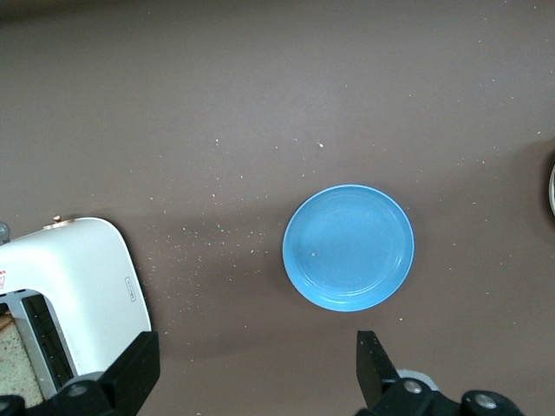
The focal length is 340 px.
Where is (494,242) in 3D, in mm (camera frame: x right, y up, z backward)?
(341, -49, -531)

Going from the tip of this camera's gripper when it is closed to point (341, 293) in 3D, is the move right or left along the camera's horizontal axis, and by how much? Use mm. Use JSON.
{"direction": "right", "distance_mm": 107}

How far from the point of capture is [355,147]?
1.654 ft

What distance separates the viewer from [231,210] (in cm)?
51.8

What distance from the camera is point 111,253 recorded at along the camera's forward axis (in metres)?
0.466

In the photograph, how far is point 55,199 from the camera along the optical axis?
0.511m

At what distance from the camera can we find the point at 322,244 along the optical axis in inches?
20.54

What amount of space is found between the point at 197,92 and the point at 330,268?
0.333 m

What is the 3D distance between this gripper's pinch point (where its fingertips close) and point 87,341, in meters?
0.312

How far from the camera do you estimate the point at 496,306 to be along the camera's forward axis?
1.799 ft

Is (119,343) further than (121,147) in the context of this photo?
No

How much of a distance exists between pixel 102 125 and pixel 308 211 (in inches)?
13.01

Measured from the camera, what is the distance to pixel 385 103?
1.621 ft

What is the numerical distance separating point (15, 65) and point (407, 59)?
56.4cm

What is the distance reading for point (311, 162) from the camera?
507mm

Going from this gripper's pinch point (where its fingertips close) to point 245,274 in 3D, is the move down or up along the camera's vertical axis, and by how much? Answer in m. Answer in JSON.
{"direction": "down", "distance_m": 0.037}

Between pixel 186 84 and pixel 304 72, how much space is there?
0.565ft

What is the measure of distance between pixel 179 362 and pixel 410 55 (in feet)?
1.978

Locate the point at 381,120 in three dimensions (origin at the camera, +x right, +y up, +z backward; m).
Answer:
(0.151, 0.136, -0.498)

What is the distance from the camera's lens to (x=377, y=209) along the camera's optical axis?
0.508 m

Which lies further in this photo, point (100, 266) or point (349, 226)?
point (349, 226)

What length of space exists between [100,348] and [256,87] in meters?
0.397

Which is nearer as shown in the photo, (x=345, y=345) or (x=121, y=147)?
(x=121, y=147)

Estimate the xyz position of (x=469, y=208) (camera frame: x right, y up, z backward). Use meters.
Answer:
(0.295, 0.005, -0.521)

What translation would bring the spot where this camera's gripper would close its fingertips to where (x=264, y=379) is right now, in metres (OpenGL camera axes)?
(-0.017, -0.221, -0.401)
